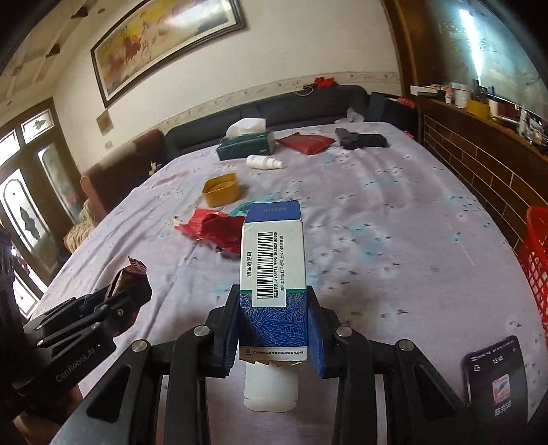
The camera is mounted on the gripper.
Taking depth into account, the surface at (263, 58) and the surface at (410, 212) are 176.9cm apart.
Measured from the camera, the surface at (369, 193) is 27.6cm away.
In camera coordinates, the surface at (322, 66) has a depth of 122.3cm.
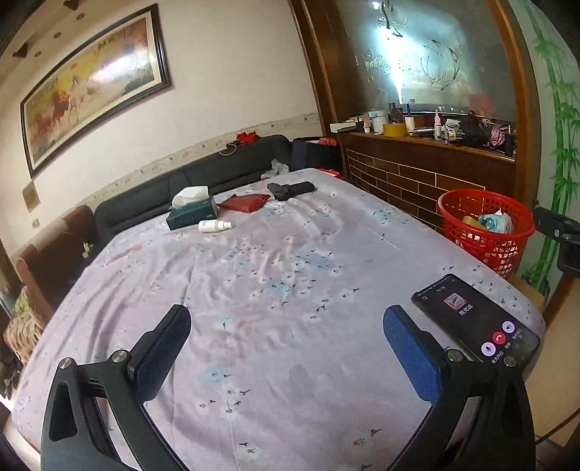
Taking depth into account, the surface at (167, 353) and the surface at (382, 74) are 133.1cm apart.
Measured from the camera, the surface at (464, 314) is 17.7cm away.
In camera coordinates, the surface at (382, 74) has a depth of 90.1cm.
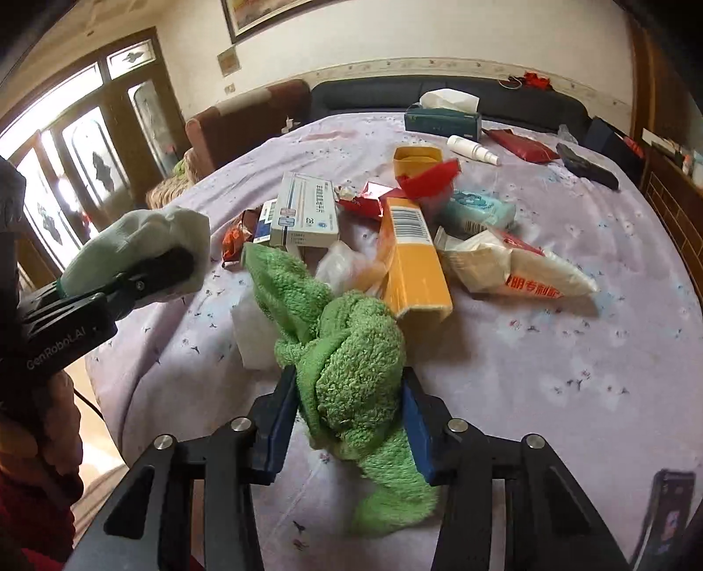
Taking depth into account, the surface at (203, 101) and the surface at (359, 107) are 216.3cm apart.
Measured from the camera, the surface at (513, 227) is 21.5cm away.
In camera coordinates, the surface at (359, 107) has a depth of 137.5cm.
